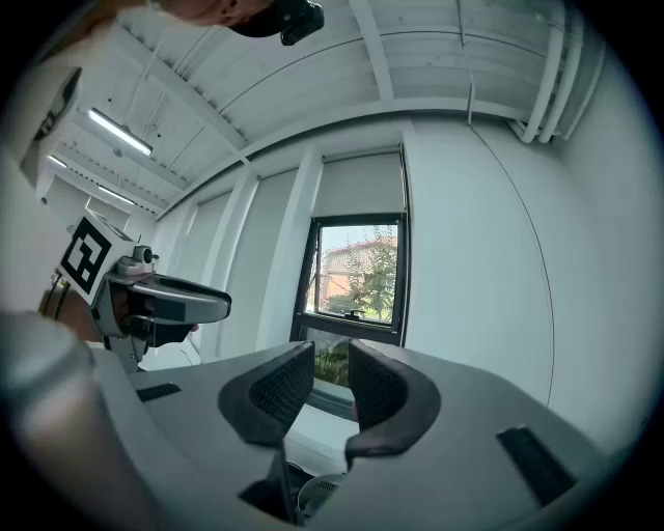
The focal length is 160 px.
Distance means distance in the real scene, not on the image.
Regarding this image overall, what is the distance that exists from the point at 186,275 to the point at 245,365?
2.852m

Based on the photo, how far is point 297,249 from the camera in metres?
1.153

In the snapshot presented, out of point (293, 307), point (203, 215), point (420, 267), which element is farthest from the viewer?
point (203, 215)

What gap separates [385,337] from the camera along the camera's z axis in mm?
918

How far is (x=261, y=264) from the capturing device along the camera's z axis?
1.329 metres

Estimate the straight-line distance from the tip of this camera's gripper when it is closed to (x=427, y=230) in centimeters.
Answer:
84.0

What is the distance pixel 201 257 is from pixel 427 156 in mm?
2718

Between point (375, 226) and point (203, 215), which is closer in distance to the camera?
point (375, 226)

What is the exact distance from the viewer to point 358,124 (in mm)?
1160

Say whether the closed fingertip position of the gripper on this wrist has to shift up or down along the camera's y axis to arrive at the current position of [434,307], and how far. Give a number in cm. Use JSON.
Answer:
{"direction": "down", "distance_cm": 15.6}

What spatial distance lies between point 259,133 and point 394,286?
214.8cm

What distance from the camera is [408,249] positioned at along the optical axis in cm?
97.4

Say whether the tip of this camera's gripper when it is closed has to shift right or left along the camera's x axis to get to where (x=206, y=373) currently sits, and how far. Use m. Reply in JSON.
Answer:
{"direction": "left", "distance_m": 0.046}

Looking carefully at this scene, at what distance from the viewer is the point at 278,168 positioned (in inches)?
64.21

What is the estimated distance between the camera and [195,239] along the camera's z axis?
2041 mm

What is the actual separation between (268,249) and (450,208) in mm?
1402

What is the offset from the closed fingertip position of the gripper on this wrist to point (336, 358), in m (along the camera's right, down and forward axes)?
(0.048, 0.709, 1.015)

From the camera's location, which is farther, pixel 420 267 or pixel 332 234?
pixel 332 234

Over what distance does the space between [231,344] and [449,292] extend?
1.719m

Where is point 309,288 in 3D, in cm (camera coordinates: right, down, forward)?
(-18.2, 22.1, 128.0)

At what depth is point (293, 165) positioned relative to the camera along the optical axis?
1.570 m

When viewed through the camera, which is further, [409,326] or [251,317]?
[251,317]

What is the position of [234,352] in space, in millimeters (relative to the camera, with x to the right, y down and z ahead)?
(-886, 825, 1182)

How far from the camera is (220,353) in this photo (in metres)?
1.238

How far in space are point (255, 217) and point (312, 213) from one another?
0.704m

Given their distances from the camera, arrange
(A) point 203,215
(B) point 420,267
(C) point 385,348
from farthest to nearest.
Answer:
1. (A) point 203,215
2. (B) point 420,267
3. (C) point 385,348

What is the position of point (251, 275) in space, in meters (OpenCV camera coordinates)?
(-0.736, 0.120, 1.342)
